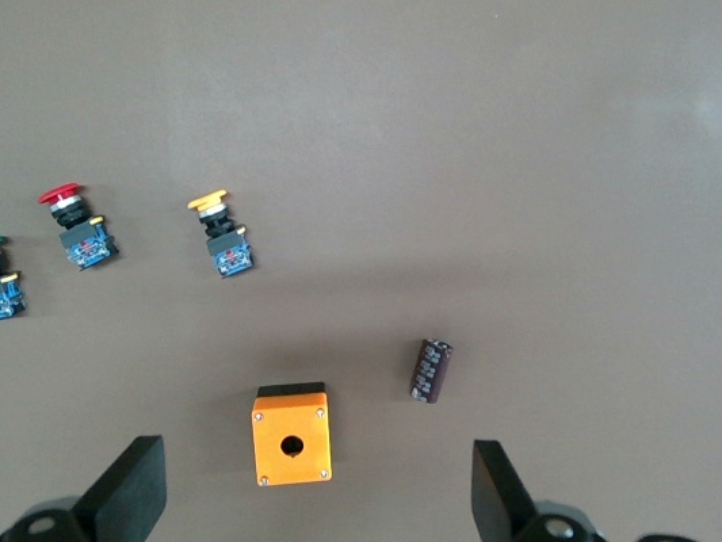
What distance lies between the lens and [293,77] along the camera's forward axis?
0.507 meters

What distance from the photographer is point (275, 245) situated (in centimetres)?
53.2

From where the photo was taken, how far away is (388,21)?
50.6 centimetres

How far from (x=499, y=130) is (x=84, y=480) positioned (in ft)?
1.866

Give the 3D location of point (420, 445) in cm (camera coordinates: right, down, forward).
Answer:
(6.6, 19.3, 58.4)

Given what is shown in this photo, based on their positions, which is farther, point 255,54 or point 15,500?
point 15,500

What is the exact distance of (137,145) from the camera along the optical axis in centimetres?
50.4

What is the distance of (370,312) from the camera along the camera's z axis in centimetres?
55.3

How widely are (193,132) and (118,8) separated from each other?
0.426 ft

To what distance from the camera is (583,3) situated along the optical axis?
1.710ft

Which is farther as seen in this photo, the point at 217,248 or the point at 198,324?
the point at 198,324

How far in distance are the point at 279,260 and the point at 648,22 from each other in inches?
17.72

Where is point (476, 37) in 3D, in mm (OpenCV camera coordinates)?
(115, -233, 517)

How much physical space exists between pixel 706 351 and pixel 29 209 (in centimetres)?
74.1

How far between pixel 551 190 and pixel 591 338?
17.1 cm

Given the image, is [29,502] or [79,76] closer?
[79,76]

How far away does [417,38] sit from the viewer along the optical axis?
51.2cm

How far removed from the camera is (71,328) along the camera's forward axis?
527mm

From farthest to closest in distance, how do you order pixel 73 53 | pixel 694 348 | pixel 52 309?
1. pixel 694 348
2. pixel 52 309
3. pixel 73 53

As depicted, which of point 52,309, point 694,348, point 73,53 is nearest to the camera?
point 73,53

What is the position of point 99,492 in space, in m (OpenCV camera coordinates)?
(-0.060, 0.051, 0.120)

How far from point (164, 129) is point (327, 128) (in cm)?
15.8

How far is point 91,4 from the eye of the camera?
0.479 metres
